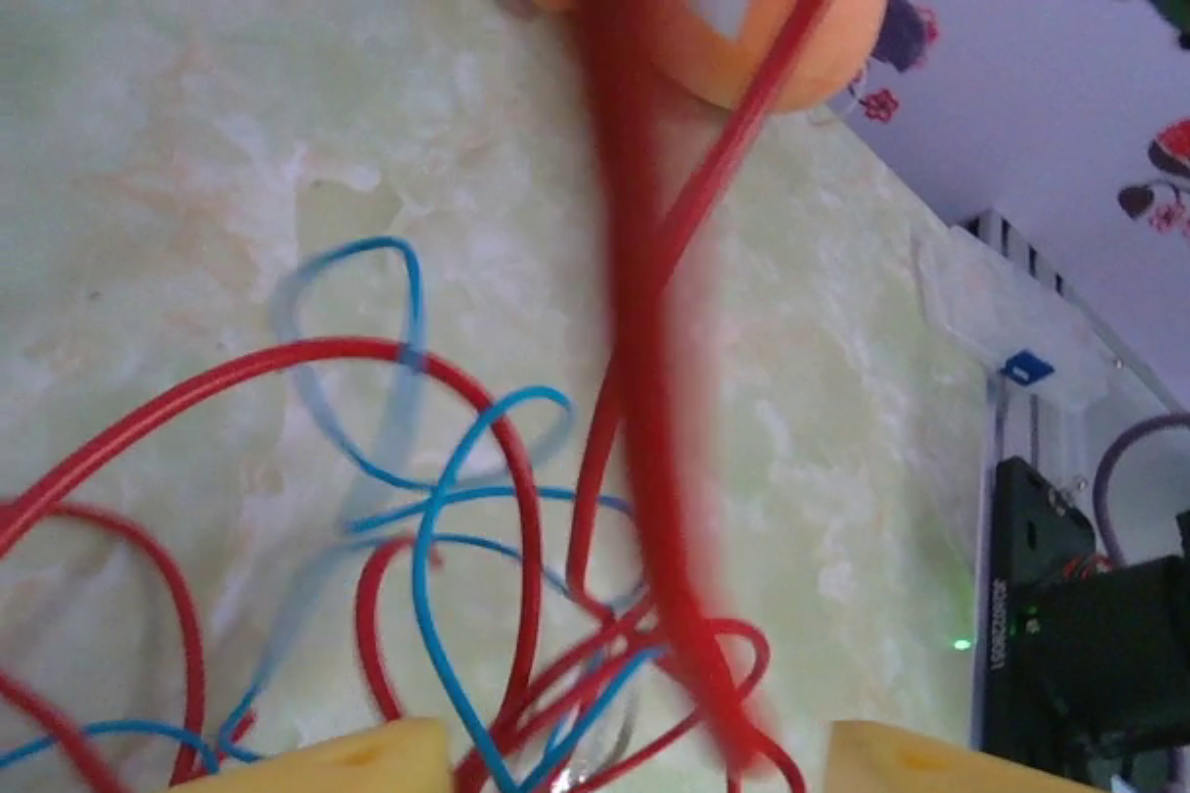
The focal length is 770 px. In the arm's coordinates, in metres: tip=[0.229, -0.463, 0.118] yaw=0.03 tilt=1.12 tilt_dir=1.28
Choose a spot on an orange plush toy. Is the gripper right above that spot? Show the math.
Orange plush toy: pixel (711, 57)
Going straight down, the gripper lands at: (386, 786)
Offset right in the image ≈ 0.068 m
Offset up in the image ≈ 0.263 m
Image right, in the arm's axes = (cos(yaw), sin(yaw)) = (cos(0.03), sin(0.03)) = (1.000, 0.030)
Image up, in the arm's axes = (-sin(yaw), cos(yaw)) = (-0.030, 1.000)
Move = offset right × image right + offset up × image up = 0.068 × (1.000, 0.030) + 0.263 × (-0.030, 1.000) = (0.060, 0.265) m
Target = tip + move = (0.229, -0.463) + (0.060, 0.265) = (0.289, -0.198) m
Distance to move = √(0.060² + 0.265²) = 0.272 m
Lined up (within 0.02 m)? 0.272 ≥ 0.02, so no
